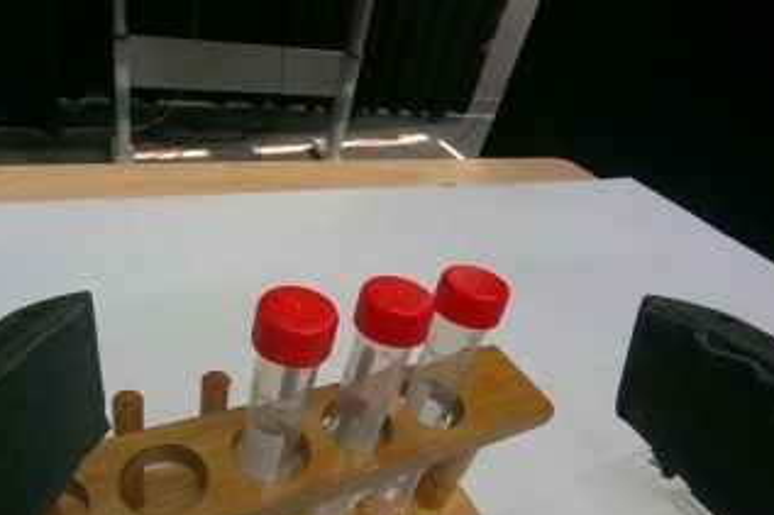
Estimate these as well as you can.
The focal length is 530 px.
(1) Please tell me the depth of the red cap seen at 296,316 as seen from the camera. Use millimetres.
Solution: Roughly 129 millimetres from the viewpoint.
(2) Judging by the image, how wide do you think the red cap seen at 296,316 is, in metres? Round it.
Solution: It measures about 0.02 metres.
